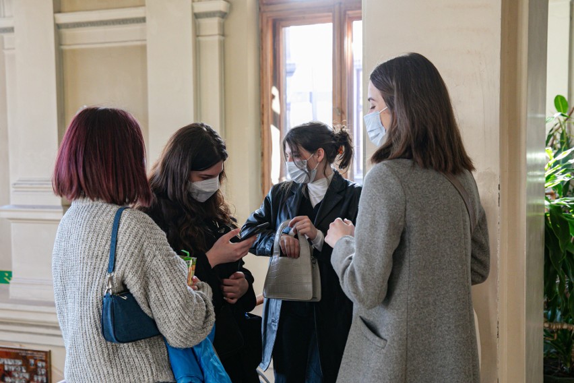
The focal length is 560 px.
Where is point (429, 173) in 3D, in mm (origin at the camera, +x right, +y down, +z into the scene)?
(370, -46, 1461)

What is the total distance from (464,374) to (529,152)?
125 centimetres

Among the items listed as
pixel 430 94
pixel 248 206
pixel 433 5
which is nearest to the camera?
pixel 430 94

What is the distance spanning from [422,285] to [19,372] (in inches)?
165

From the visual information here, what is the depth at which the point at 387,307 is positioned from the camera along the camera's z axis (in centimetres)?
148

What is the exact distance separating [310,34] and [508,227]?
2529 mm

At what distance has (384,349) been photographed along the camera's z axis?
4.80ft

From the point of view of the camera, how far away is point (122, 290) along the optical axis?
1431 mm

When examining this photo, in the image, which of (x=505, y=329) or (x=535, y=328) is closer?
(x=505, y=329)

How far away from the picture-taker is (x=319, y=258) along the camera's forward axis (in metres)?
2.35

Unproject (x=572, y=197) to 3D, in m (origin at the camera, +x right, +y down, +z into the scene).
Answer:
(1.65, 0.04, 3.25)

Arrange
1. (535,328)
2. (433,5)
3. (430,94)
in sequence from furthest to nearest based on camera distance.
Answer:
(535,328) > (433,5) > (430,94)

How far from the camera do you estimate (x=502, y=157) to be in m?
2.26

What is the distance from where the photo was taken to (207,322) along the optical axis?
5.14ft

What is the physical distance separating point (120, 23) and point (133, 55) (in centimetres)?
26

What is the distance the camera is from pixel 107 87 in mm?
4543

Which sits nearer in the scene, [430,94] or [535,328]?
[430,94]

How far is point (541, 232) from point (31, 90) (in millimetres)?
3949

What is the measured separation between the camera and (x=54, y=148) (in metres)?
4.57

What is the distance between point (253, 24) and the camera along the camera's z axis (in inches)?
166

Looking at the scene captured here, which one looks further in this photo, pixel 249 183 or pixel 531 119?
pixel 249 183

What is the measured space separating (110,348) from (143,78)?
3.39 metres

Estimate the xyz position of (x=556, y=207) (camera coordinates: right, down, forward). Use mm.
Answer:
(1487, 87, 3105)
